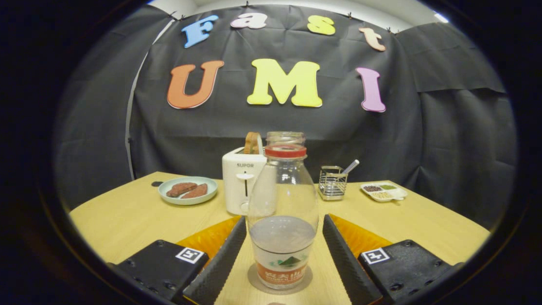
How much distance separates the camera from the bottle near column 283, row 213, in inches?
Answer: About 4.2 inches.
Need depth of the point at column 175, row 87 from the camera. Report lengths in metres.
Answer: Depth: 0.666 metres.
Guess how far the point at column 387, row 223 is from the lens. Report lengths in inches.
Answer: It's roughly 10.7 inches from the lens.
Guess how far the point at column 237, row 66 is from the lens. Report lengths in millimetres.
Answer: Looks like 664 millimetres.
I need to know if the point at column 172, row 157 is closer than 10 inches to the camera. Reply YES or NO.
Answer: NO
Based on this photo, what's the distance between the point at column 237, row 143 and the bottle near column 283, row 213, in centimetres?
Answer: 59.2 centimetres
